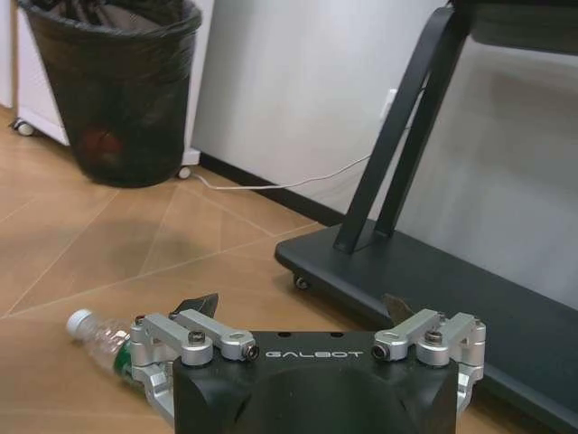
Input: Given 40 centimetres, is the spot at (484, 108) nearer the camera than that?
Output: no
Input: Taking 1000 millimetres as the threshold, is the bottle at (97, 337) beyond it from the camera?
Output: no
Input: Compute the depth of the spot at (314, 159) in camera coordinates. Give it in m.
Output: Roughly 1.101 metres.
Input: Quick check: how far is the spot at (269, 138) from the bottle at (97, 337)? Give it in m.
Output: roughly 0.895 metres
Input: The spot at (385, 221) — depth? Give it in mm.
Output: 872 millimetres, roughly.
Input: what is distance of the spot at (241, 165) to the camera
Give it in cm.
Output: I'd estimate 128.3 centimetres.
